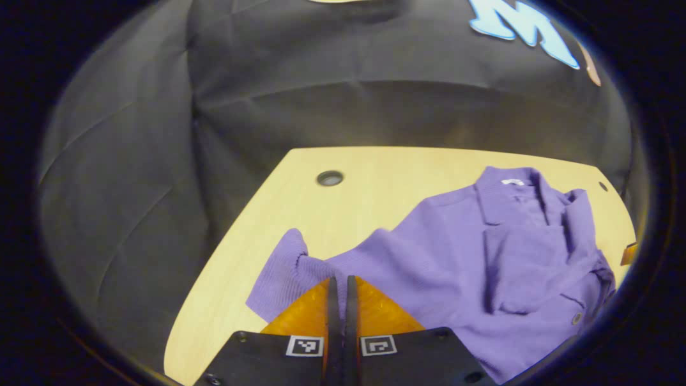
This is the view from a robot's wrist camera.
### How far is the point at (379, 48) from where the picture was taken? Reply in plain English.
The point at (379, 48) lies at roughly 34.0 cm from the camera.

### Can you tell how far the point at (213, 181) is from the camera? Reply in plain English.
The distance from the camera to the point at (213, 181) is 71.4 cm.

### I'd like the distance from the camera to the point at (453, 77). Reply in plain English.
The image puts the point at (453, 77) at a depth of 33.6 cm.

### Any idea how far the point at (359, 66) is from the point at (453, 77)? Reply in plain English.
The distance of the point at (359, 66) from the point at (453, 77) is about 21.6 cm.

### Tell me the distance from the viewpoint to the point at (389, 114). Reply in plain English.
Looking through the camera, the point at (389, 114) is about 44.5 cm away.

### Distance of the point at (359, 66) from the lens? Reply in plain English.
From the viewpoint of this photo, the point at (359, 66) is 38.5 cm away.

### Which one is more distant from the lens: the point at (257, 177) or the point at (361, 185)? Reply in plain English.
Between the point at (257, 177) and the point at (361, 185), the one lying at greater depth is the point at (257, 177).

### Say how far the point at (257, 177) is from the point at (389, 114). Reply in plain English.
The 3D distance between the point at (257, 177) and the point at (389, 114) comes to 52.6 cm.

